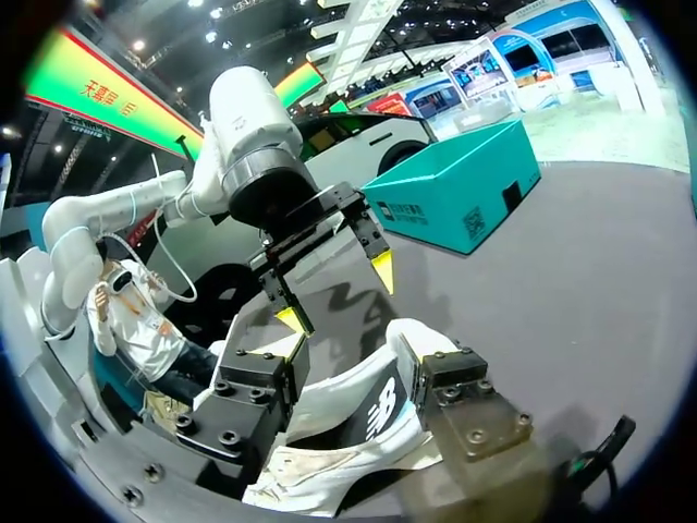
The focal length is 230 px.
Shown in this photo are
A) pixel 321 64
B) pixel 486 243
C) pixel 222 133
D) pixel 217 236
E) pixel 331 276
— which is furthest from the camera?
pixel 321 64

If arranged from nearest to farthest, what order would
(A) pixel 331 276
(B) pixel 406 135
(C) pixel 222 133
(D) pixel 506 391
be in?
(D) pixel 506 391, (C) pixel 222 133, (A) pixel 331 276, (B) pixel 406 135

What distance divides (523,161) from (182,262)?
2975mm

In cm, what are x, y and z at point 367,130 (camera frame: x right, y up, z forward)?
(16.6, 143.8, 248.4)

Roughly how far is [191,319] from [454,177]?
9.589 feet

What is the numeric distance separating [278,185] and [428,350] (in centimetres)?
15.2

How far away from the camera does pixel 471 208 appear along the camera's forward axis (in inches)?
12.75

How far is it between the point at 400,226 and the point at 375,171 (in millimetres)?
2251

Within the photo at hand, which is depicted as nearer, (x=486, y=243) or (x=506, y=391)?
(x=506, y=391)

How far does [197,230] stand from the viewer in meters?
2.19

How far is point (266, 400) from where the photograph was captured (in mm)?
61

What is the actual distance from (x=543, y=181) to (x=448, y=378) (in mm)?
513

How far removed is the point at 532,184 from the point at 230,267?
263.1 centimetres

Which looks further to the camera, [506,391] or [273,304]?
[273,304]

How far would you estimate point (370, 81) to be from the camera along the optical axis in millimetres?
6217

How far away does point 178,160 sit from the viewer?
500.6 centimetres

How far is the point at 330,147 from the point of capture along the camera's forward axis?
2428 mm

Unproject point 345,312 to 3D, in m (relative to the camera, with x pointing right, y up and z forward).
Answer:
(-0.015, -0.113, 0.418)

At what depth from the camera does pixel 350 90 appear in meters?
6.22

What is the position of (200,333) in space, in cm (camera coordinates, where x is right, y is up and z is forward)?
(-179.9, -97.6, 216.6)

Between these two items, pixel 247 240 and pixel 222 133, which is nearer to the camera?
pixel 222 133

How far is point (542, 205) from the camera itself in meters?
0.31

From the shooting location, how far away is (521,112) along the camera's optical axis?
4031 millimetres
